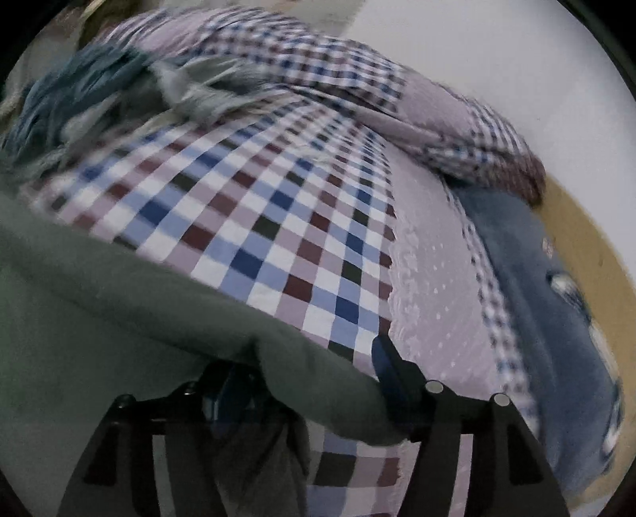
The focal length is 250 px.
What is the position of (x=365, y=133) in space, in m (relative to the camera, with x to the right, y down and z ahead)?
(0.143, -0.387, 0.578)

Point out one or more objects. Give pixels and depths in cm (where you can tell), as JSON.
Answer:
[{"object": "grey-green garment", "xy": [119, 318]}, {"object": "checked bed", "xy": [258, 222], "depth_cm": 22.4}]

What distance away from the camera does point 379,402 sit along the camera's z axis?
3.33 inches

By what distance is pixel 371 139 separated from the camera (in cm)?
57.3

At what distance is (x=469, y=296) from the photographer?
358 millimetres

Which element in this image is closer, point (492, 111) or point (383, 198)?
point (383, 198)

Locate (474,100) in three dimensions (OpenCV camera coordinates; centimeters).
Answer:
(62.6, -68.1, 60.7)

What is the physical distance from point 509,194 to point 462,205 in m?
0.211

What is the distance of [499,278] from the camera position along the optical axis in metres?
0.455

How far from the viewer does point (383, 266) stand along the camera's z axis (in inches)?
11.04

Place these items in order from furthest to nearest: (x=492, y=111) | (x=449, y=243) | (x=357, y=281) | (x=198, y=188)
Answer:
(x=492, y=111) → (x=449, y=243) → (x=357, y=281) → (x=198, y=188)

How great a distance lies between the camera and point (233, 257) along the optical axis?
19.2 centimetres

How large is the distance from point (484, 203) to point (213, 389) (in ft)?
2.811

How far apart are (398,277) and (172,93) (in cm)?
37.0

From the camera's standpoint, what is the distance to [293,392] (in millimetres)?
89

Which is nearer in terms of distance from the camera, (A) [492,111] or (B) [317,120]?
(B) [317,120]

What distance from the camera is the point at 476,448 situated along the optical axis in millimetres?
54

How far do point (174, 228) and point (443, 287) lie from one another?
13.51 inches
